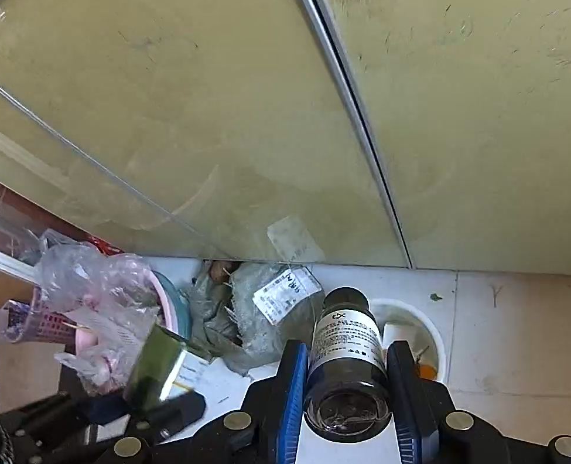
1. Is the spot at pixel column 302, row 154 further away from the camera than the spot at pixel column 224, row 340? (yes/no)
no
2. is the spot at pixel column 369, row 59 more distant from the lens than the spot at pixel column 125, row 343
(yes/no)
no
3. For this image, determine the depth of the spot at pixel column 71, row 255. Answer in cm. A rough figure will do.
about 67 cm
4. Tell me the distance from the viewpoint to the spot at pixel column 194, row 28. Answer in cm. A rough figure will do.
about 19 cm
